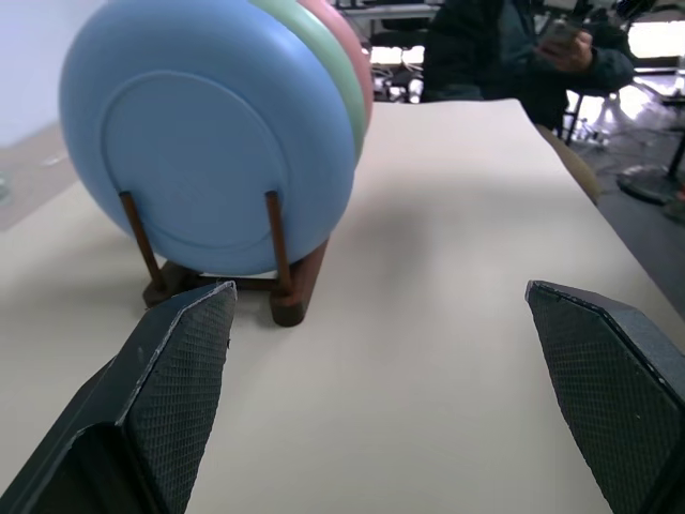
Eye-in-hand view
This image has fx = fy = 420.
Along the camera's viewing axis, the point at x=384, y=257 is 35.3 centimeters out.
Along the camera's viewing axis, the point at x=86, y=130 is 24.6 centimeters out.
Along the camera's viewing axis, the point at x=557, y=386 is 8.8 centimeters out.
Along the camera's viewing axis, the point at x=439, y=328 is 28.3 centimeters out.
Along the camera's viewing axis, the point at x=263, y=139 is 23.1 centimeters out.
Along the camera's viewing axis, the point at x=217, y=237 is 28.1 centimeters out.
